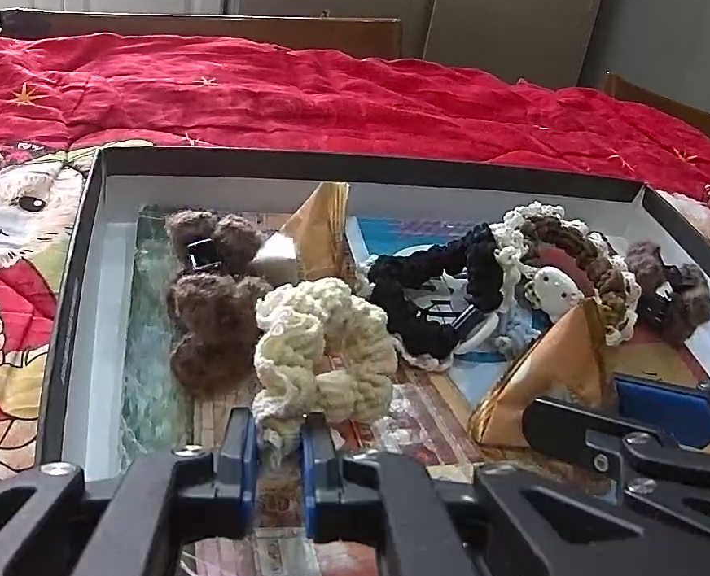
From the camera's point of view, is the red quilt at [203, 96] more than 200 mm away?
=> Yes
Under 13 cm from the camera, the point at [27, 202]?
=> No
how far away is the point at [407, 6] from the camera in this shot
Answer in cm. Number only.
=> 129.7
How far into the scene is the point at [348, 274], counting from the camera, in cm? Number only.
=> 22.7
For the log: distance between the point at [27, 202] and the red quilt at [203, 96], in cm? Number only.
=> 16.8
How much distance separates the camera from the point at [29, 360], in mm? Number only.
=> 198
